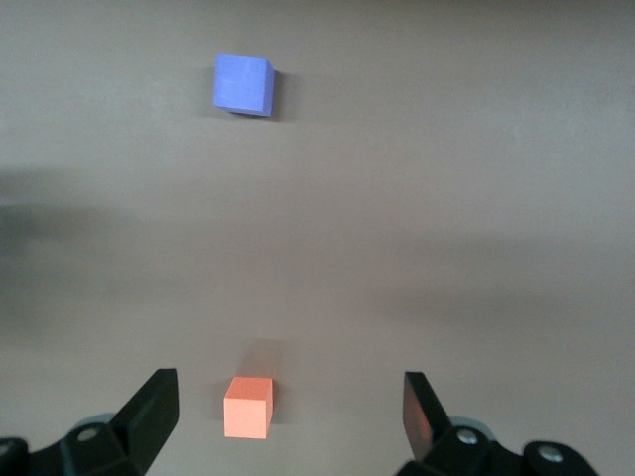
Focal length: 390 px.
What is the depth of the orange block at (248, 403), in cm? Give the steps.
Real size ≈ 8.6 cm
Opposite edges: (248, 377), (248, 438)
Apparent size = 438 − 377 = 61 px
Distance from the camera = focal length × real size ÷ apparent size = 390 × 8.6 ÷ 61 = 55.0 cm
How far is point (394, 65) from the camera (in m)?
0.498
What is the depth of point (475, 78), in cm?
49.8
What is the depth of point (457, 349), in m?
0.579
